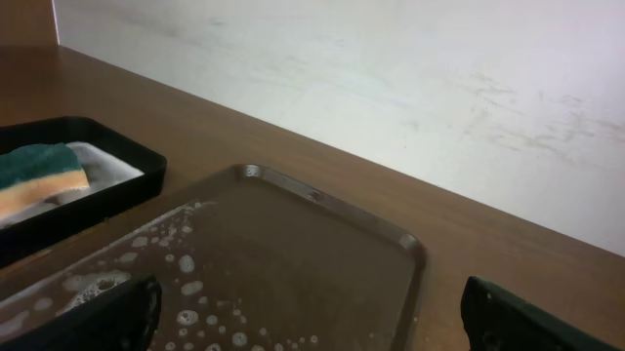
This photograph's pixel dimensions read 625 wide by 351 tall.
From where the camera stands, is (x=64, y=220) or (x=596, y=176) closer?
(x=64, y=220)

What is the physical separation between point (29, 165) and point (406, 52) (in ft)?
1.82

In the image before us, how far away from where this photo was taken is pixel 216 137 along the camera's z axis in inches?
22.76

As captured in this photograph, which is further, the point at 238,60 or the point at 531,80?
the point at 238,60

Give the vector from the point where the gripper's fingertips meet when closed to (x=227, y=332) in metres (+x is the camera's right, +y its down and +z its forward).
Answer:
(-0.068, 0.096, 0.165)

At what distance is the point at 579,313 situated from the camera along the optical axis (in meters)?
0.38

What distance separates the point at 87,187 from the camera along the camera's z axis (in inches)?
14.69

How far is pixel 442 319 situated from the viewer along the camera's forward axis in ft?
1.05

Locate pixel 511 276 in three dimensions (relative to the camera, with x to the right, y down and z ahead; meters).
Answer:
(0.263, 0.133, 0.409)

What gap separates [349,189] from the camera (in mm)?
518

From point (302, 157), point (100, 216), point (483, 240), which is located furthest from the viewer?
point (302, 157)

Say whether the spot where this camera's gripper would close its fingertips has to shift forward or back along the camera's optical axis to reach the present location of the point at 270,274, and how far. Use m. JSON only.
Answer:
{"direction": "forward", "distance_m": 0.229}

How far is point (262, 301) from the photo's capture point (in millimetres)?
294

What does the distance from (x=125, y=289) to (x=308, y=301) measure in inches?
9.77

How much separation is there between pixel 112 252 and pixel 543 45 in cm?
62.8

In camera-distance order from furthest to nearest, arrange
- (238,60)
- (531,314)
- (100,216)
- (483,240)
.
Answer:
1. (238,60)
2. (483,240)
3. (100,216)
4. (531,314)

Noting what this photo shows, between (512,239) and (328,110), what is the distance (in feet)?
1.28

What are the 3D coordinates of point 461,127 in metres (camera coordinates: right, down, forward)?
(0.267, -0.083, 0.555)

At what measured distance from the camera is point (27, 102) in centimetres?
53.5

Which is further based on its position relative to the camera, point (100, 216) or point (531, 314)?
point (100, 216)

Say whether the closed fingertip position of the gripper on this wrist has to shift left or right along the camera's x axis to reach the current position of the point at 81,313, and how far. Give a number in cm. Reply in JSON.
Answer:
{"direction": "left", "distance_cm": 4.9}

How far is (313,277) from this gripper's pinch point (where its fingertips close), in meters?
0.25

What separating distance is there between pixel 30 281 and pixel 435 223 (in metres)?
0.48

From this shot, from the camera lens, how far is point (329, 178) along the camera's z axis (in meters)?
0.53

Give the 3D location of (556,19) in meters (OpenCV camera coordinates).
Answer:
(0.358, -0.225, 0.456)

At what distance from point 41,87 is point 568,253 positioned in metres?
0.97

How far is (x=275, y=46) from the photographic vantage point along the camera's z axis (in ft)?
2.08
